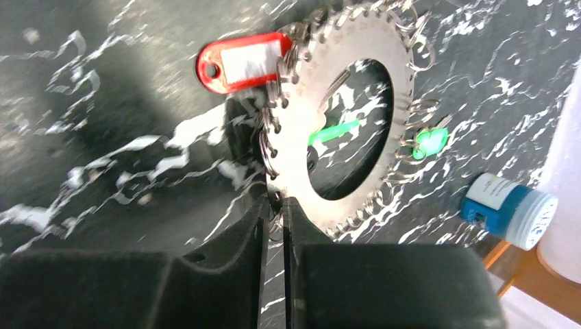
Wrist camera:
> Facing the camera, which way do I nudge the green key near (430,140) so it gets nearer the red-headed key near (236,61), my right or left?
right
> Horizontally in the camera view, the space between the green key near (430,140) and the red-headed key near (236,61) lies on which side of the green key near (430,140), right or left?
left
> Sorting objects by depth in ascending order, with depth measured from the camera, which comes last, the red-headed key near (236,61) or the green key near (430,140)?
the green key
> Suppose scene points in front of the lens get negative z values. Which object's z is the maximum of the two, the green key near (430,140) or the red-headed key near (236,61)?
the red-headed key
